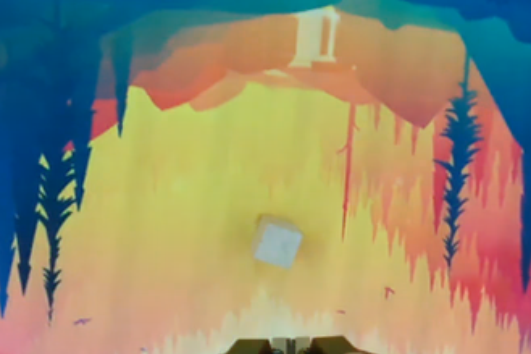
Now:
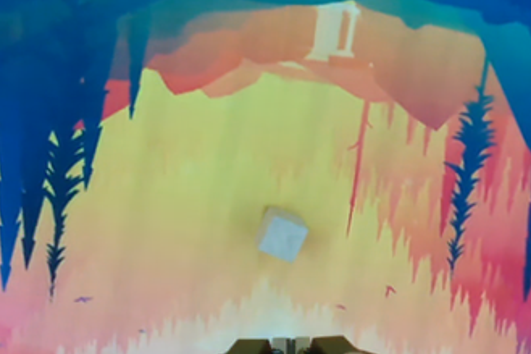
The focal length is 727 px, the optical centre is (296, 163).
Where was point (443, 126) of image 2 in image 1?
[429, 124]
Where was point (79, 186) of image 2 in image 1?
[72, 208]
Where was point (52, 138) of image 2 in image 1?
[42, 161]
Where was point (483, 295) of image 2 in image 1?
[482, 289]
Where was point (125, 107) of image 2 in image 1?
[113, 126]
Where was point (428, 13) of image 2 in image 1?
[406, 14]
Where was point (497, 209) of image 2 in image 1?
[490, 203]
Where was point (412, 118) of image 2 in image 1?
[398, 118]
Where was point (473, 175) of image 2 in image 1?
[463, 170]
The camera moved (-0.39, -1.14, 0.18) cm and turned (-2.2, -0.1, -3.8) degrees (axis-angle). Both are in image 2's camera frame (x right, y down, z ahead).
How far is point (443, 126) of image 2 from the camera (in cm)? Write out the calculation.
Same point in image 1: (429, 124)
Lens distortion: small
Without the rotation = (429, 124) rotated by (2.2, 0.1, 3.8) degrees = (434, 105)
Shift in y = 105 - 126 = -21 px
Pixels from centre = 105 - 163 = -58 px
Depth = (focal length * move down - pixels from centre * move ahead) / shift = (727 * (-1.14) - (-58) * 0.18) / (-21) = (-828.78 - (-10.44)) / (-21) = -818.34 / (-21) = 39.0 cm
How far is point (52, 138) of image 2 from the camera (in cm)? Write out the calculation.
Same point in image 1: (42, 161)
Lens distortion: small
Without the rotation = (42, 161) rotated by (2.2, 0.1, 3.8) degrees = (45, 116)
Shift in y = 116 - 138 = -22 px
Pixels from centre = 116 - 163 = -47 px
Depth = (focal length * move down - pixels from centre * move ahead) / shift = (727 * (-1.14) - (-47) * 0.18) / (-22) = (-828.78 - (-8.46)) / (-22) = -820.32 / (-22) = 37.3 cm
